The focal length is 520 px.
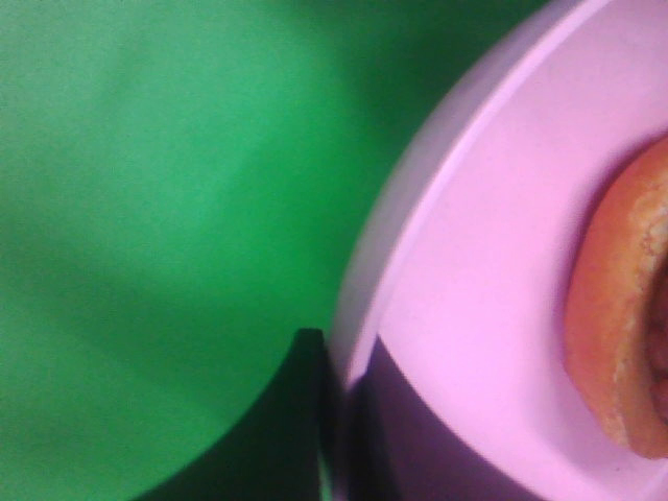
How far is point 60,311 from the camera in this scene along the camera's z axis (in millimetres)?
188

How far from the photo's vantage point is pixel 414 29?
21.3 centimetres

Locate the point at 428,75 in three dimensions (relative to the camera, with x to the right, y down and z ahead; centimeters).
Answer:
(4.0, -6.6, 22.1)

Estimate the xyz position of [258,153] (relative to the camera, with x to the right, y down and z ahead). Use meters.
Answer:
(-0.029, -0.030, 0.201)

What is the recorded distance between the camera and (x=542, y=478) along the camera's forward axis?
15.2cm

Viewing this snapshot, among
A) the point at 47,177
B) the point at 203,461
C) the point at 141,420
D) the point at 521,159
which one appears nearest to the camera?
the point at 203,461

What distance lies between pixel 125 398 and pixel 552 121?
18.3cm

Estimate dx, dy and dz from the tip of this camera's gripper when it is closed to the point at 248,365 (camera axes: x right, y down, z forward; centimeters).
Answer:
(-3.7, 2.7, 10.6)

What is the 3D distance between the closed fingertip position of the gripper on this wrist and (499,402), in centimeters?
5.4

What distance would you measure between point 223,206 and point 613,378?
0.141 meters

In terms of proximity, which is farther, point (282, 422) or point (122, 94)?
point (122, 94)

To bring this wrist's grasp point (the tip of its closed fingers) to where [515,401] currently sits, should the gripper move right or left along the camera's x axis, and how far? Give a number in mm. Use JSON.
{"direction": "right", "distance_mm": 51}

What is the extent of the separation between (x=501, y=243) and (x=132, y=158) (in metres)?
0.126

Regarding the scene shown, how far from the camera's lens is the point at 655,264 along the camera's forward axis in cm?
13.7

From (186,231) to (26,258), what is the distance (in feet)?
0.173

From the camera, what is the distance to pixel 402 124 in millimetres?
223

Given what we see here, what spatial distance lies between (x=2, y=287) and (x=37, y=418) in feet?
0.176

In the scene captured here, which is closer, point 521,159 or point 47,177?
point 521,159

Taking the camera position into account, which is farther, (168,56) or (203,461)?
(168,56)

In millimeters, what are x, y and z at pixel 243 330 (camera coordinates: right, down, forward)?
(-38, 42, 220)

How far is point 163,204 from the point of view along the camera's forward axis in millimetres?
191

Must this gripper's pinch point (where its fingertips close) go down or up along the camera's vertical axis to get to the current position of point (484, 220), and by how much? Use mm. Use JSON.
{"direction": "up", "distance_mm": 34}

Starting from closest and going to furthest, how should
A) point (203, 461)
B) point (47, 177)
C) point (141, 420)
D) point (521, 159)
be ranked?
point (203, 461)
point (521, 159)
point (47, 177)
point (141, 420)

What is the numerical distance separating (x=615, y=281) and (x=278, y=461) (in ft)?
0.362

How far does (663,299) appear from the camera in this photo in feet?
0.454

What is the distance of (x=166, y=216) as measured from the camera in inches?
7.60

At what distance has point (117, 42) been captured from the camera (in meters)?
0.171
